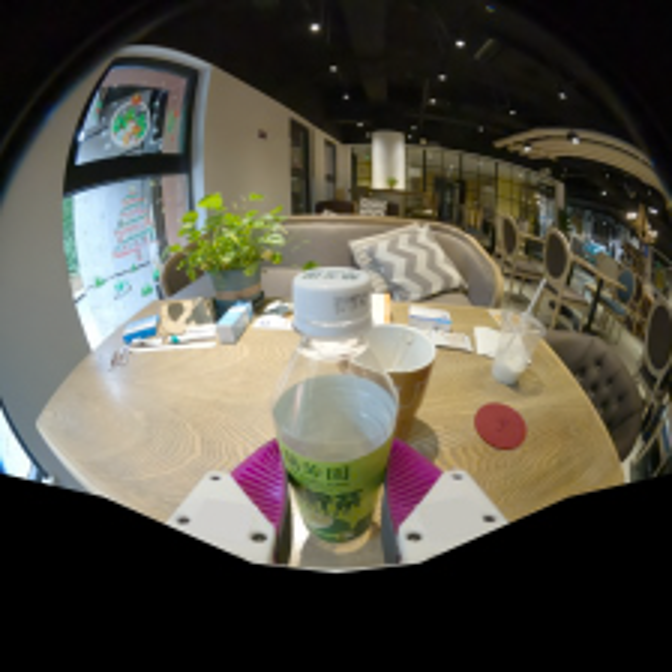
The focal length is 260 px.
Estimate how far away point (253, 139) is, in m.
1.99
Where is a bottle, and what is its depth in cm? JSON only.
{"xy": [334, 406], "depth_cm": 9.0}
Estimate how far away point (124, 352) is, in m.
0.46
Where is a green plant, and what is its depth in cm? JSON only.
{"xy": [226, 238], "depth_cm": 50.8}
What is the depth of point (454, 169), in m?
4.79
